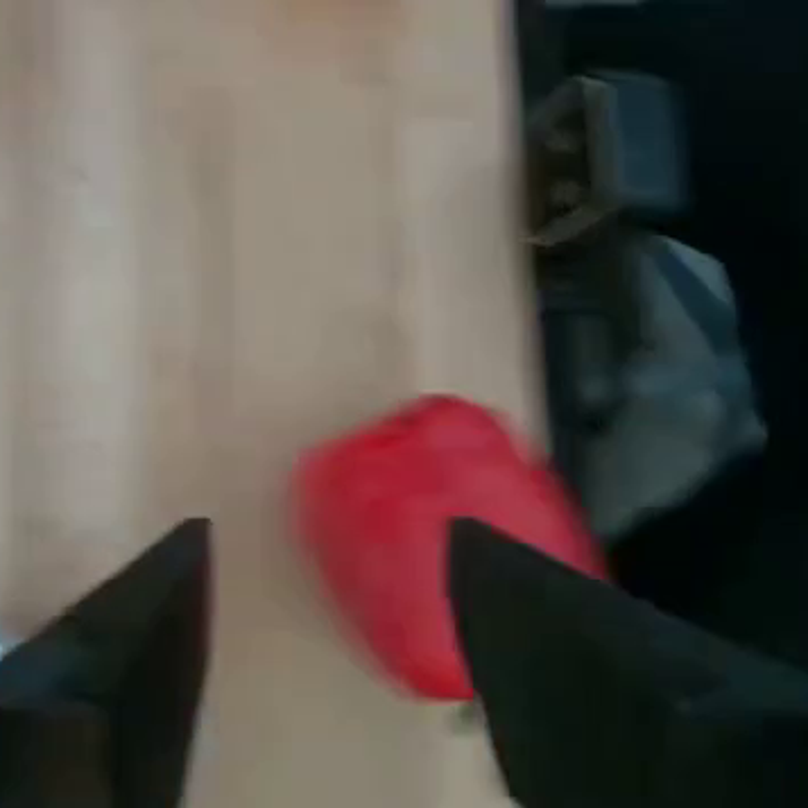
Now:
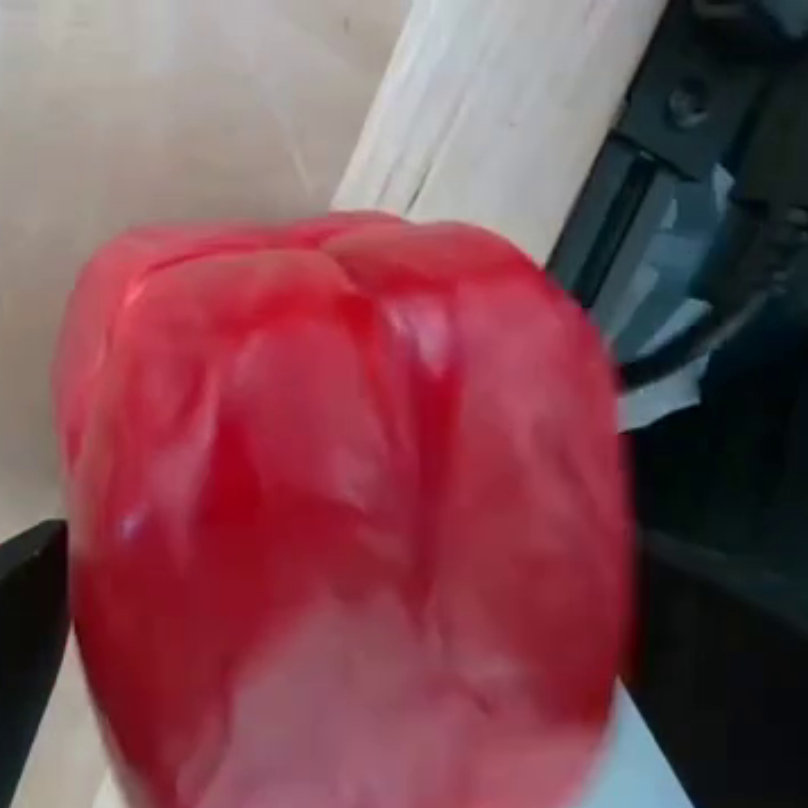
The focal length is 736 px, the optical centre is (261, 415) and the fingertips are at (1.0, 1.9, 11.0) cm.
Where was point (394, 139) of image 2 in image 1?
[436, 365]
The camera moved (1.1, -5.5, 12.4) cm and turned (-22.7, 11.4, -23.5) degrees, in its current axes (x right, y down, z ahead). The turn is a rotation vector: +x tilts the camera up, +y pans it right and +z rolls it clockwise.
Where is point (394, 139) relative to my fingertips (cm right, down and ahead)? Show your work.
Same point in image 1: (436, 365)
Lens distortion: small, but the parallax is too slight for a reliable depth
Depth ~ 14.8 cm
Right of the camera = (x - centre x) * depth / focal length = (394 - 261) * 14.8 / 736 = 2.7 cm
Down from the camera = (y - centre y) * depth / focal length = (139 - 415) * 14.8 / 736 = -5.5 cm
From the fingertips = (right, down, depth) - fingertips = (2.7, -5.5, 14.8) - (1.0, 1.9, 11.0) = (1.7, -7.4, 3.8) cm
Is that point where the fingertips would close? no
